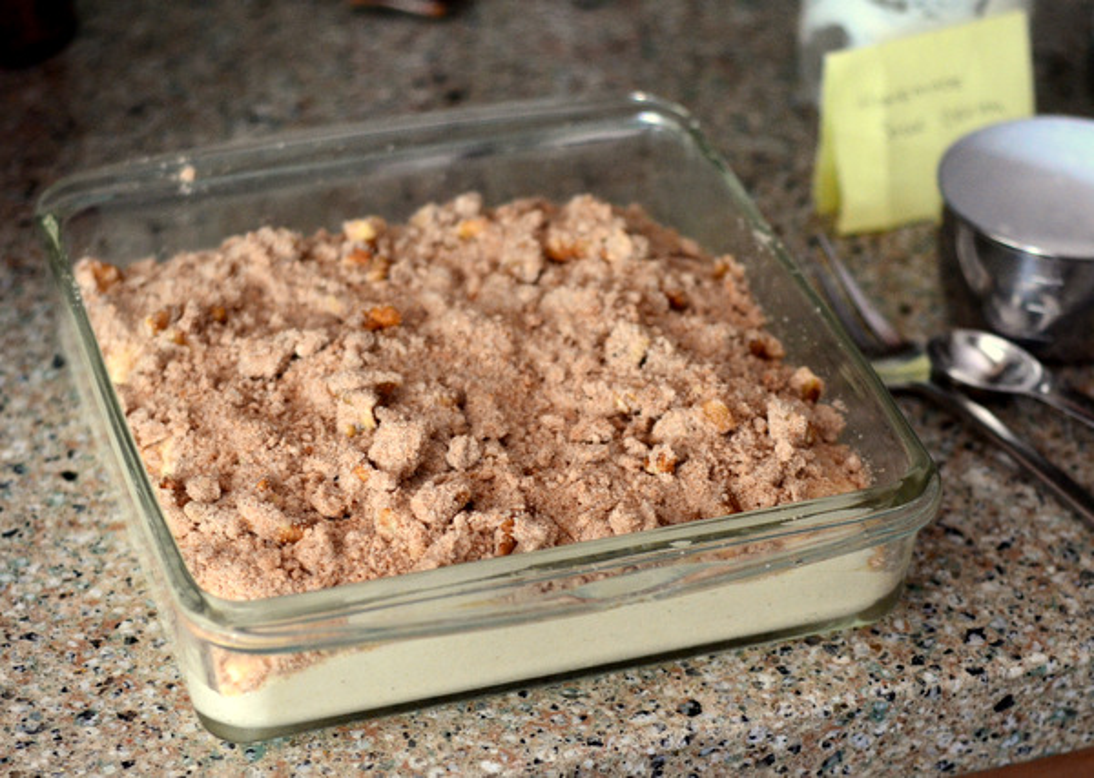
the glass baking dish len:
0.232 metres
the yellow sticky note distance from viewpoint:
0.703 metres
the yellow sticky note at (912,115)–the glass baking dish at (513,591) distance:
0.275 metres
